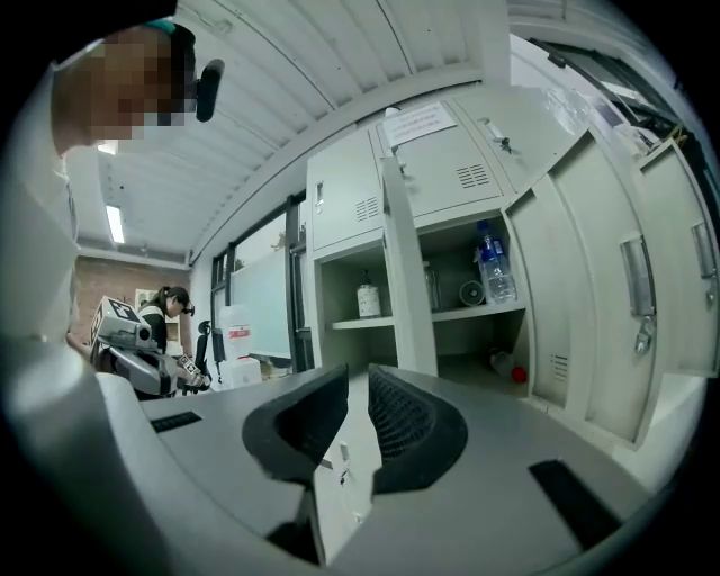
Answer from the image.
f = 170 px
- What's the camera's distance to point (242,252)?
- 266.9 cm
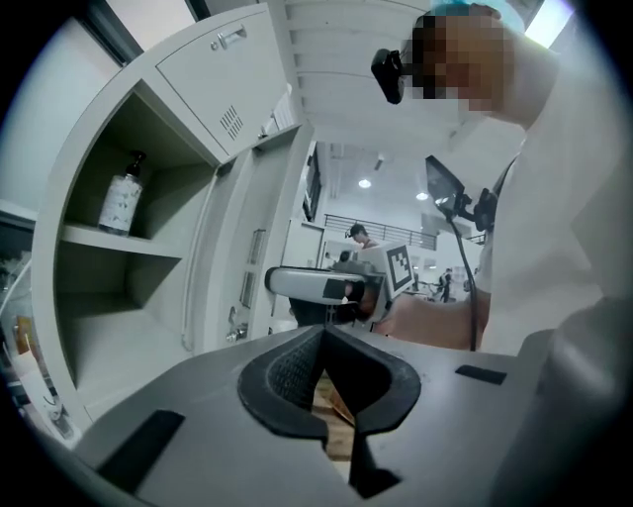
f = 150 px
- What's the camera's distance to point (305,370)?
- 7.7 cm
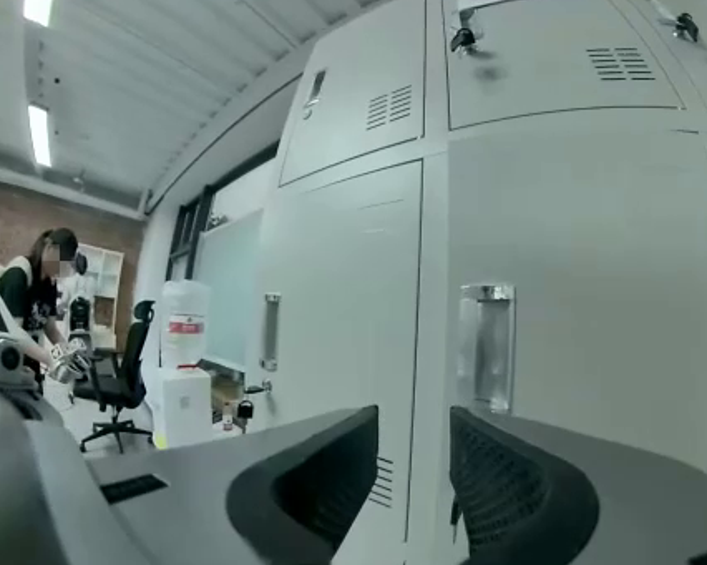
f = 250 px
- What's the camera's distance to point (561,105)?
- 16.9 cm
